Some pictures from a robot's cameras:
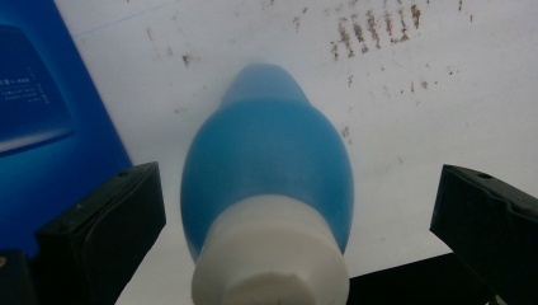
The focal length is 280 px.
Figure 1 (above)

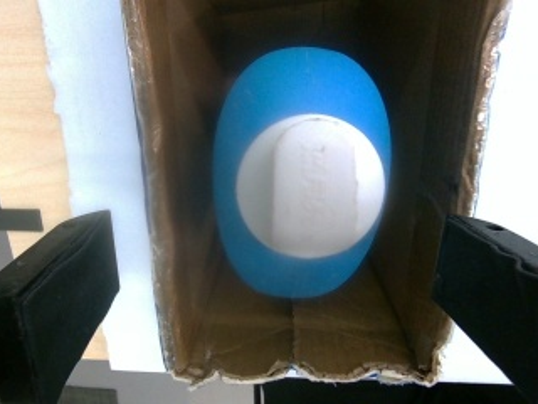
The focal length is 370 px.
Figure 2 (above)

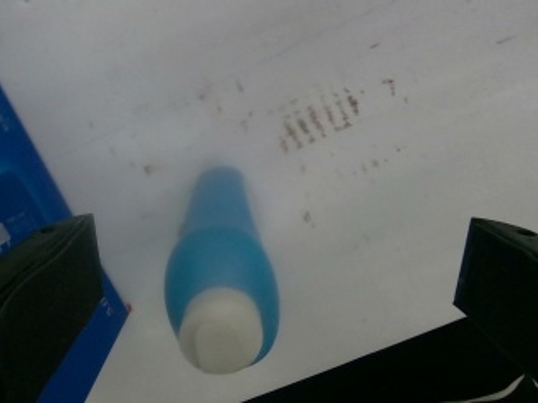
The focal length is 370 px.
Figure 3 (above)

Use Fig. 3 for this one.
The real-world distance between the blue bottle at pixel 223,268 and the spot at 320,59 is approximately 21.1 centimeters.
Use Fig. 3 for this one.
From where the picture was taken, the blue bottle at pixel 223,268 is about 15.4 centimeters away.
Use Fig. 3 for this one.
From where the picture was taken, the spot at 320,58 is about 29.7 centimeters away.
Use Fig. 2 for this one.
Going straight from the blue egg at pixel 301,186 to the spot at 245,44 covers 20.1 centimeters.
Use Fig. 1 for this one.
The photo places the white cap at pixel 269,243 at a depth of 4.5 centimeters.
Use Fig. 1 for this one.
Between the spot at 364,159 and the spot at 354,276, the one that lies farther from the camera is the spot at 354,276.
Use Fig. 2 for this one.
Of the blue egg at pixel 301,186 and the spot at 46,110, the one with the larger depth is the spot at 46,110.
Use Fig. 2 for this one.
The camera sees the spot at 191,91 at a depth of 15.3 centimeters.
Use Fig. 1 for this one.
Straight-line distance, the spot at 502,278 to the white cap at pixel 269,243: 6.3 centimeters.
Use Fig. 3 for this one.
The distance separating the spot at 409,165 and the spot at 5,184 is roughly 31.7 centimeters.
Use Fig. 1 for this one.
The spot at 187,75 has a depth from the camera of 22.1 centimeters.
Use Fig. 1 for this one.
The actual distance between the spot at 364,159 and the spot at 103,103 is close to 23.0 centimeters.
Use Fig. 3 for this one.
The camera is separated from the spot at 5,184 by 23.5 centimeters.
